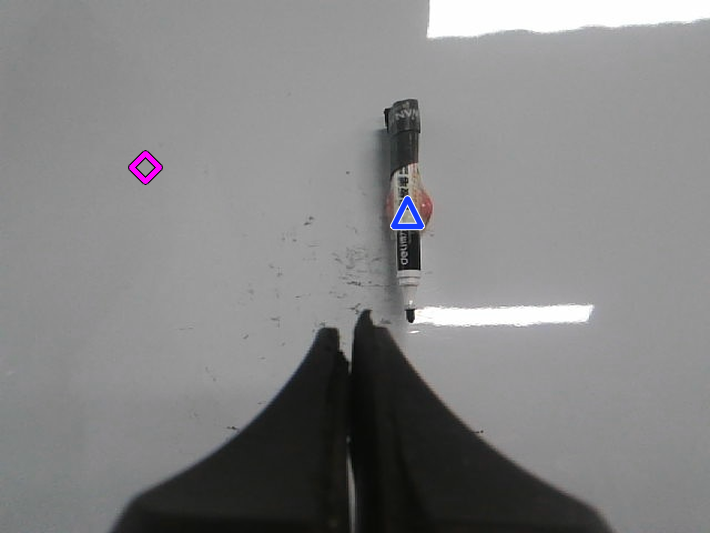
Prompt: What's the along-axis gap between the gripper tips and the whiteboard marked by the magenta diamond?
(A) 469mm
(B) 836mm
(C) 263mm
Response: (C)

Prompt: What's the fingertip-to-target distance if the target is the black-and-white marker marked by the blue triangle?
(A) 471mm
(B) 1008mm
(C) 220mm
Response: (C)

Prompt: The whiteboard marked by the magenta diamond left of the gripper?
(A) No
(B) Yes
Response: (B)

